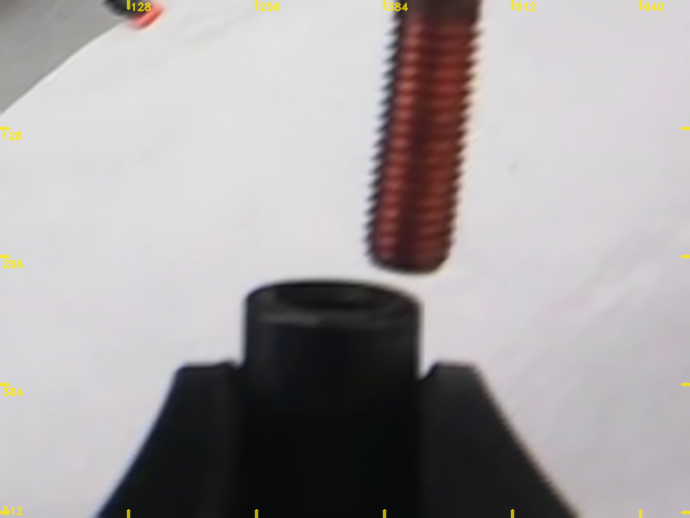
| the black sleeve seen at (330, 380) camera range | 0.11m. |
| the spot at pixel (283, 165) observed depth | 0.59m. |
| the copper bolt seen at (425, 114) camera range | 0.12m. |
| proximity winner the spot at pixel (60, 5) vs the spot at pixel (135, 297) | The spot at pixel (135, 297). |
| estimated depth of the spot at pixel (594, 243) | 0.48m. |
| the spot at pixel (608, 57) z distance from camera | 0.54m. |
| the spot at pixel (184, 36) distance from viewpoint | 0.70m. |
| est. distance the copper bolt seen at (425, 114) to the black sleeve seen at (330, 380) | 0.03m. |
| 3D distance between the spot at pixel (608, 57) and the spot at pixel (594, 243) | 0.11m. |
